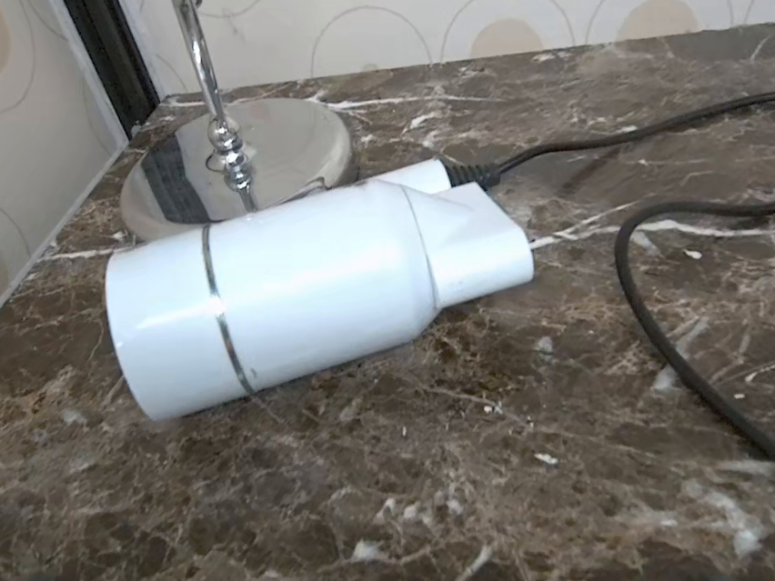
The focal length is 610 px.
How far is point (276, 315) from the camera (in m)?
0.222
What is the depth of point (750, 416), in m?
0.213
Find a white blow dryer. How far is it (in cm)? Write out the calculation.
Position in the image: (248, 301)
Edges: (113, 345), (514, 221)
Span in pixels = sqrt((514 - 113)**2 + (345 - 221)**2) = 420 px
True span ~ 15.4 cm
Depth = focal length * true span / span in pixels = 610 * 15.4 / 420 = 22.4 cm
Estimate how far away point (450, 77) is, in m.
0.444
